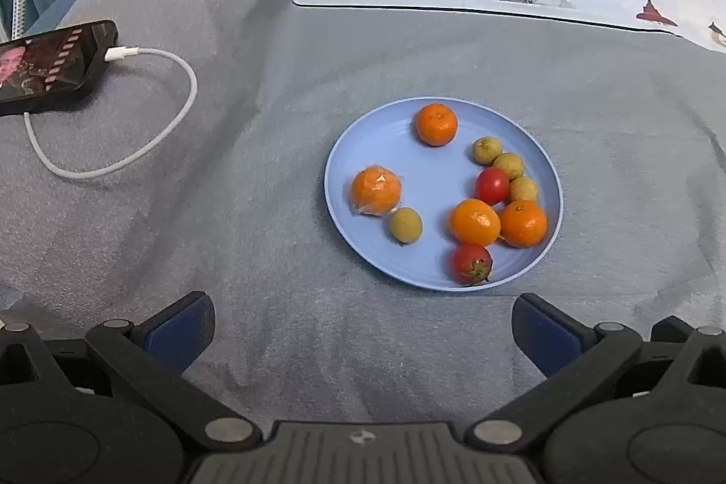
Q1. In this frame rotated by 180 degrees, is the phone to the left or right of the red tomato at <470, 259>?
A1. right

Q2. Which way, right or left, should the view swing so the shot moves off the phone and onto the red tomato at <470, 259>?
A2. right

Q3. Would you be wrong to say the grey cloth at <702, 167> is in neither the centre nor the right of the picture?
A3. yes

